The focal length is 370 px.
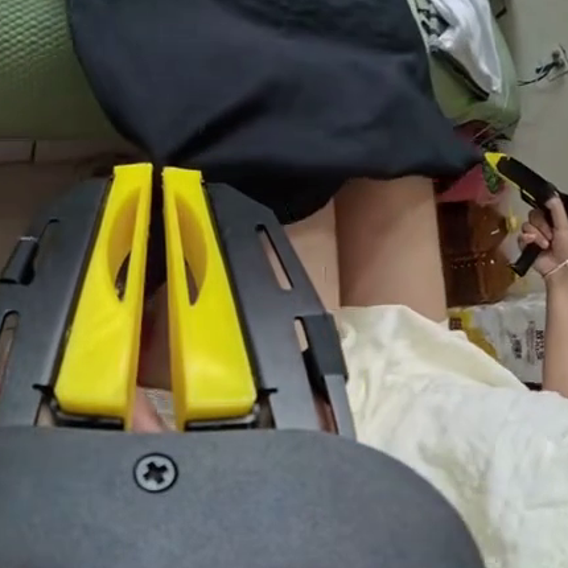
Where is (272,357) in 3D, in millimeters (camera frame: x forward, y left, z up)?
(78, 2, -15)

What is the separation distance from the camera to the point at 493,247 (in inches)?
53.35

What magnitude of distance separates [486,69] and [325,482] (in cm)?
91.3

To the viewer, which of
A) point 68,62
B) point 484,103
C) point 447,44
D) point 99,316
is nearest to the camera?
point 99,316

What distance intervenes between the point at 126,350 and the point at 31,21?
0.339 meters

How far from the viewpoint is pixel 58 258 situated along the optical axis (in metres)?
0.076

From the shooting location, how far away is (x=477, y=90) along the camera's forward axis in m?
0.756

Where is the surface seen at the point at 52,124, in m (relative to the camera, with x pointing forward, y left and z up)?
(0.311, 0.241, 0.164)

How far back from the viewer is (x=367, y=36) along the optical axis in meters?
0.488

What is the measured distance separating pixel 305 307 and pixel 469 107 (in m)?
0.938

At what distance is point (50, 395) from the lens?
0.061 m

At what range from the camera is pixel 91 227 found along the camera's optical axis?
3.31 inches

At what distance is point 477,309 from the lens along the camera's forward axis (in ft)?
4.882

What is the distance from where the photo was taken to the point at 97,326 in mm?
70

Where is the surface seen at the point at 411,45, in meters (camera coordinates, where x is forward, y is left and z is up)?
(0.561, -0.252, 0.389)

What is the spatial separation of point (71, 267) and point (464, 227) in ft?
5.096

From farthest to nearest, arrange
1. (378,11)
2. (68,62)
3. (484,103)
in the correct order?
(484,103)
(378,11)
(68,62)

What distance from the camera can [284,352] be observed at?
8.0cm

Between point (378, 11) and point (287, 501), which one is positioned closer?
point (287, 501)

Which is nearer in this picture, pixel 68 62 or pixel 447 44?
pixel 68 62

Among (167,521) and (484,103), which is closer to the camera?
(167,521)

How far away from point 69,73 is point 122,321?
0.327m

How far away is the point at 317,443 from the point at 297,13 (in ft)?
1.636
